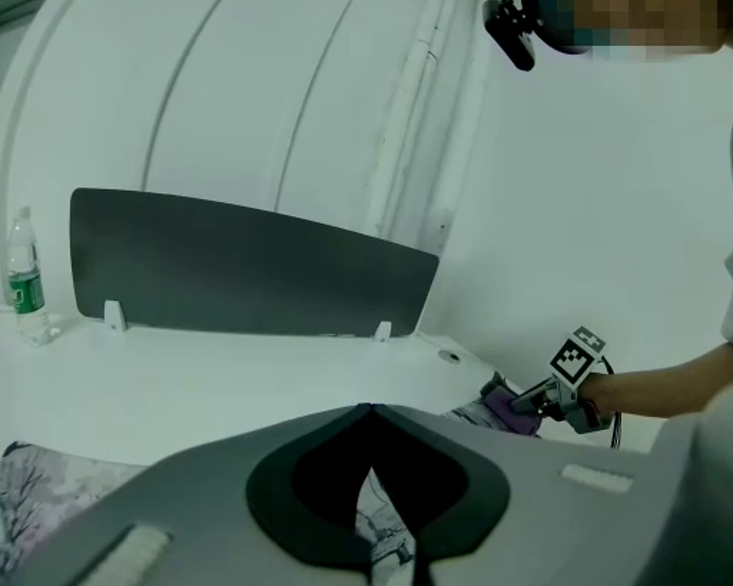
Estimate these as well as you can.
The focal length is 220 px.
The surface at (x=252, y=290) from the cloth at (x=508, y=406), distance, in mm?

Best guess: 545 millimeters.

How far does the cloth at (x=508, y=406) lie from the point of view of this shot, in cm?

It's 34.4 centimeters away.

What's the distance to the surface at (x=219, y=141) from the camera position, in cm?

Estimated at 35.3 centimeters.

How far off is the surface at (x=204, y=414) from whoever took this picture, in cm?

21.5 centimeters, roughly.

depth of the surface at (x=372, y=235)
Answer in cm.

It's roughly 48.3 centimeters from the lens.

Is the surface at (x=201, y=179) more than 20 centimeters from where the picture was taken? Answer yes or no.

Yes.

